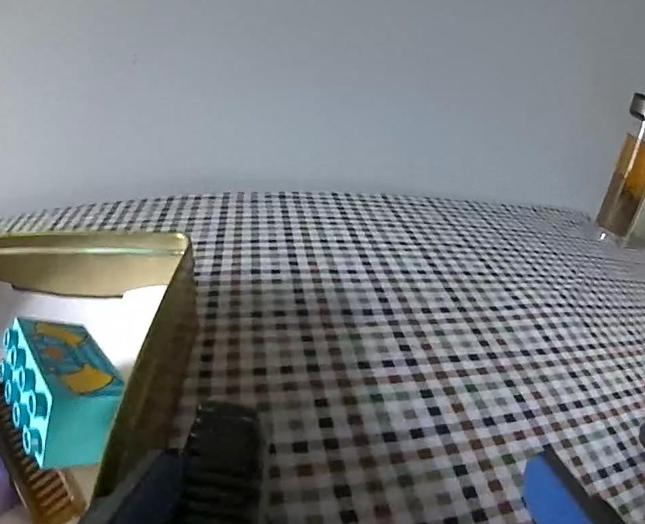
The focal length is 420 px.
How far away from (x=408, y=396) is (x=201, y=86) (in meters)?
0.339

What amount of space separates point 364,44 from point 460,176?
0.196 meters

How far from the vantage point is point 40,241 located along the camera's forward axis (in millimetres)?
218

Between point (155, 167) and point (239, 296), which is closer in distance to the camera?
point (239, 296)

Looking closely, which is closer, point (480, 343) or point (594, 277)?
point (480, 343)

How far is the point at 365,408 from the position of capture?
187 millimetres

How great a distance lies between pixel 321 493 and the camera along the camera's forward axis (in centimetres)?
14.5

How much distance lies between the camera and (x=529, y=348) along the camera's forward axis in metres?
0.242

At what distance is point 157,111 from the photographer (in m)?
0.371

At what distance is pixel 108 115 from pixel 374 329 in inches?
13.13

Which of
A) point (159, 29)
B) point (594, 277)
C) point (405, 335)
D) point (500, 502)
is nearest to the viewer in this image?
point (500, 502)

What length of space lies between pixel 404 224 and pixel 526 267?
12.1cm

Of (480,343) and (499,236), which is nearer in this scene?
(480,343)

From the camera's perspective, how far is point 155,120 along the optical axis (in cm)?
37.5

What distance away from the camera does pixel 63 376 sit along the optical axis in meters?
0.123

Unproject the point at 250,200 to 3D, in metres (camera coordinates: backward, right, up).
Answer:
(-0.399, -0.070, 0.061)

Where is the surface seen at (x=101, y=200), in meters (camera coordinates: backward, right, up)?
(-0.394, -0.235, 0.074)

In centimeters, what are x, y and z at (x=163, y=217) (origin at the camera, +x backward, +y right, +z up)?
(-35.4, -14.2, 4.4)

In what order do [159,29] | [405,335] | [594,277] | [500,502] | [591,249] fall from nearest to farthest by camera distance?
[500,502], [405,335], [159,29], [594,277], [591,249]

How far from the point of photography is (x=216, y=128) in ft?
1.296

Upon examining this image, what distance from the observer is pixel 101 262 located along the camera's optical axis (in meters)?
0.229

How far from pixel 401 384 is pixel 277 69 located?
0.321m

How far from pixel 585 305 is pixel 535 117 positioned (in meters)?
0.272
